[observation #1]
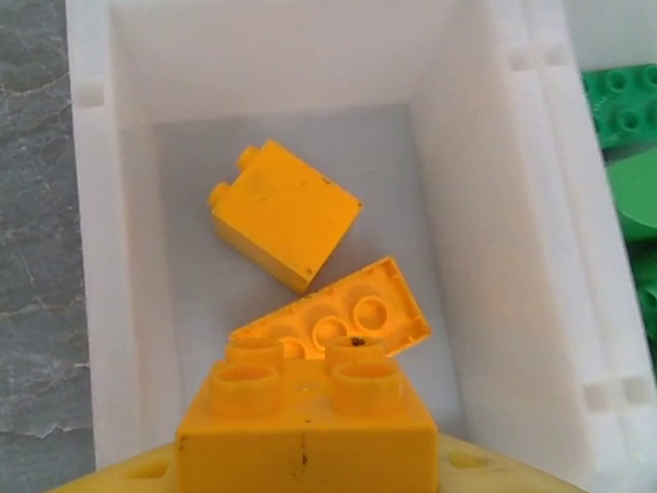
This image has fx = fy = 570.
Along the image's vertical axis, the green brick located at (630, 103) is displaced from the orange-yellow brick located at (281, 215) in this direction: up.
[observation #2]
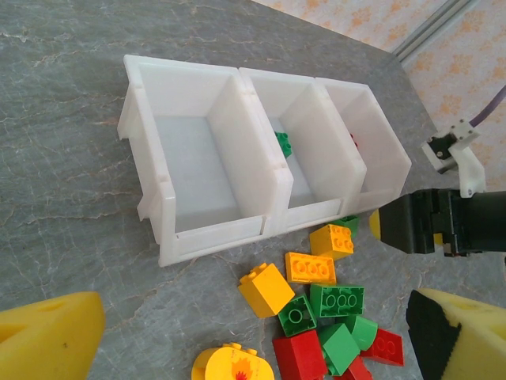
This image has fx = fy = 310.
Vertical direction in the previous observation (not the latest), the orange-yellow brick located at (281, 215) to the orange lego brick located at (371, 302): down.
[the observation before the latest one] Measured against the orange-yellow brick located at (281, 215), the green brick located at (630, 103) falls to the right in the image.
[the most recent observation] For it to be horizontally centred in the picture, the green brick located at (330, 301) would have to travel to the left.
